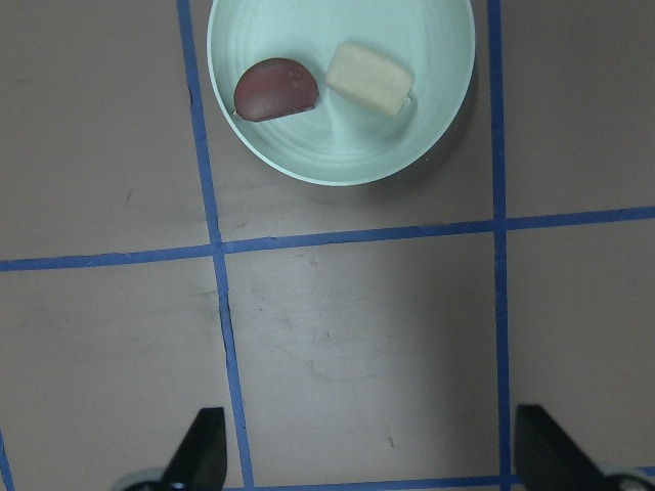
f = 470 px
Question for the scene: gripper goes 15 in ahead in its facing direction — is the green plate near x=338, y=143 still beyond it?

no

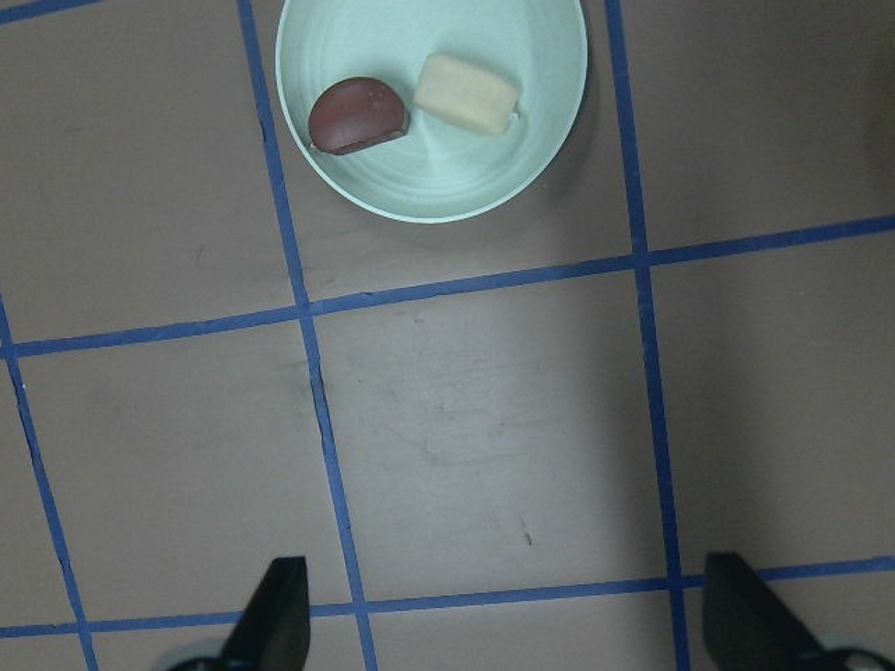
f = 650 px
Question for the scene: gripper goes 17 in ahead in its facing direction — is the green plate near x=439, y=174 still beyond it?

no

